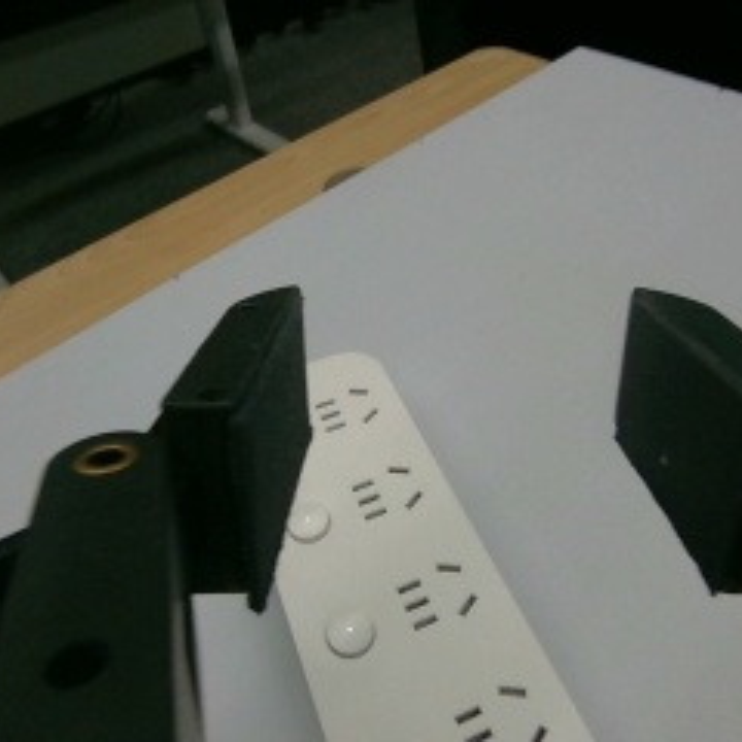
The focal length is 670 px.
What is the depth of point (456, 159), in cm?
45.6
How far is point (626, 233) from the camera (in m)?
0.39
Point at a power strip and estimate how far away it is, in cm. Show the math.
Position in the image: (428, 669)
Edge pixels: (294, 640), (477, 536)
Size in the image = sqrt((477 - 294)**2 + (640 - 536)**2) = 210 px
True size ~ 6.7 cm
Distance = focal length * true size / size in the image = 670 * 6.7 / 210 = 21.4 cm
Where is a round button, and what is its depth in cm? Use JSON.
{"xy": [350, 629], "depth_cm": 20.5}
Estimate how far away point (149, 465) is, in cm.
7.4
